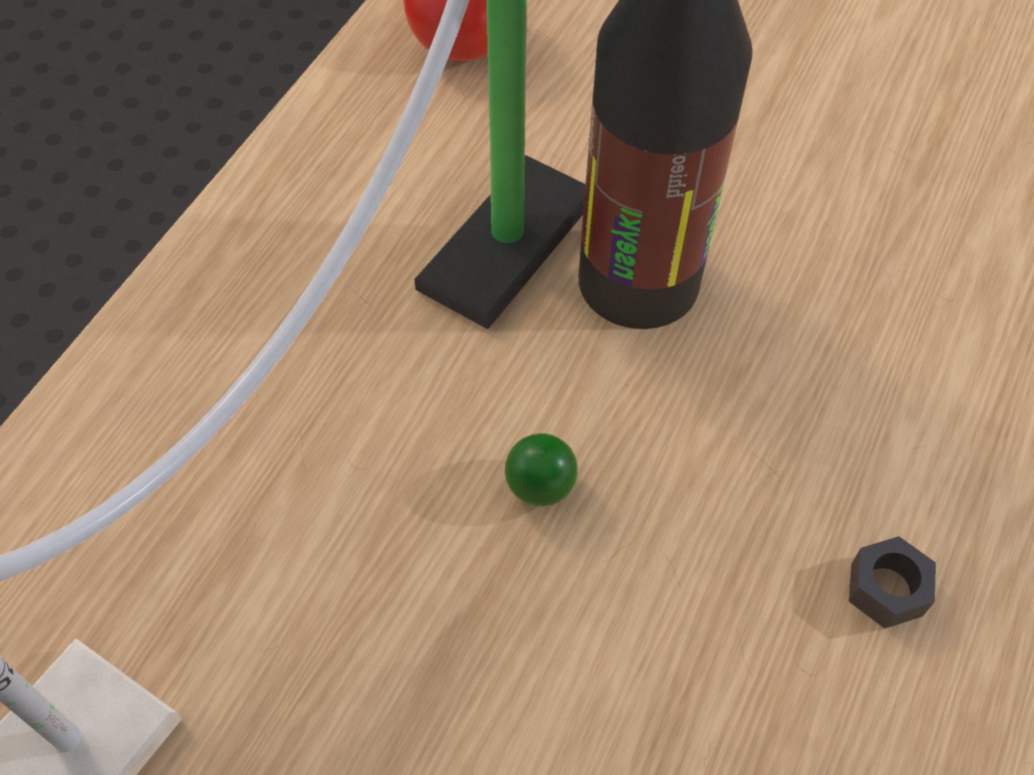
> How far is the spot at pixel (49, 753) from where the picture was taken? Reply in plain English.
Depth: 55.0 centimetres.
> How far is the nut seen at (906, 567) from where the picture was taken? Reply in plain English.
Depth: 60.8 centimetres.
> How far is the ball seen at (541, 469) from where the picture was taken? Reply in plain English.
Depth: 60.8 centimetres.
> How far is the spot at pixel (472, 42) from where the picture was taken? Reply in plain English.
Depth: 78.7 centimetres.
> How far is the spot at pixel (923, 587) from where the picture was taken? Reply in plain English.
Depth: 59.2 centimetres.
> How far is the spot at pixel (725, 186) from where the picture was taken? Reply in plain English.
Depth: 76.6 centimetres.
